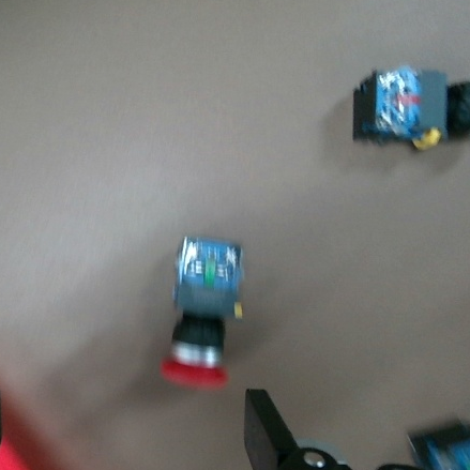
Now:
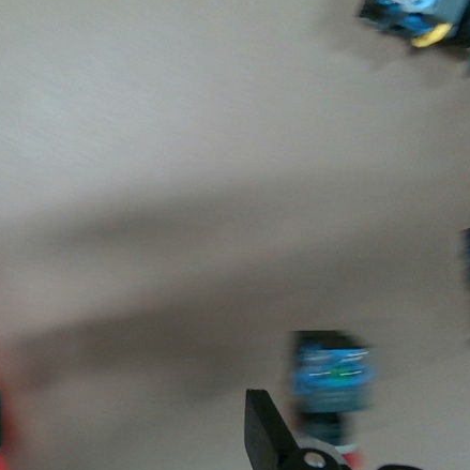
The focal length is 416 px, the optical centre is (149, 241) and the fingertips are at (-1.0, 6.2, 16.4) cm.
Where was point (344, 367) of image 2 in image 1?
out of view
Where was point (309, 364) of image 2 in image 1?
[442, 468]
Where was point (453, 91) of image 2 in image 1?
[466, 168]
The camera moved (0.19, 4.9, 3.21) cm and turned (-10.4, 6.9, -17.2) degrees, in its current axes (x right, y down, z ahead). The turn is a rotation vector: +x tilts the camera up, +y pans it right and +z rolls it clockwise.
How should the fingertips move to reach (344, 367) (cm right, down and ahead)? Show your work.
In image 1: out of view, so can't triangulate
Depth by eye ≈ 22.8 cm
Right of the camera = (x − centre x) × depth / focal length = (344 − 149) × 22.8 / 416 = 10.7 cm
Down from the camera = (y − centre y) × depth / focal length = (367 − 241) × 22.8 / 416 = 6.9 cm
From the fingertips = (right, down, depth) − fingertips = (10.7, 6.9, 22.8) − (-1.0, 6.2, 16.4) = (11.7, 0.7, 6.4) cm
Is that point where the fingertips would close? no
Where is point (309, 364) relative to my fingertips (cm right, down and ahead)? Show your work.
In image 1: (442, 468)
Lens distortion: small
Corrected for the turn = (442, 468) rotated by (10.4, -6.9, 17.2) degrees = (296, 425)
Disparity in y = 425 − 364 = 61 px
Pixels from centre = 425 − 241 = 184 px
Depth = (focal length × move down − pixels from centre × move ahead) / disparity = (416 × 4.9 − 184 × 3.21) / 61 = (2038.4 − 590.64) / 61 = 1447.76 / 61 = 23.7 cm
Right of the camera = (x − centre x) × depth / focal length = (309 − 149) × 23.7 / 416 = 9.1 cm
Down from the camera = (y − centre y) × depth / focal length = (364 − 241) × 23.7 / 416 = 7.0 cm
From the fingertips = (right, down, depth) − fingertips = (9.1, 7.0, 23.7) − (-1.0, 6.2, 16.4) = (10.1, 0.8, 7.3) cm
Is that point where the fingertips would close? no
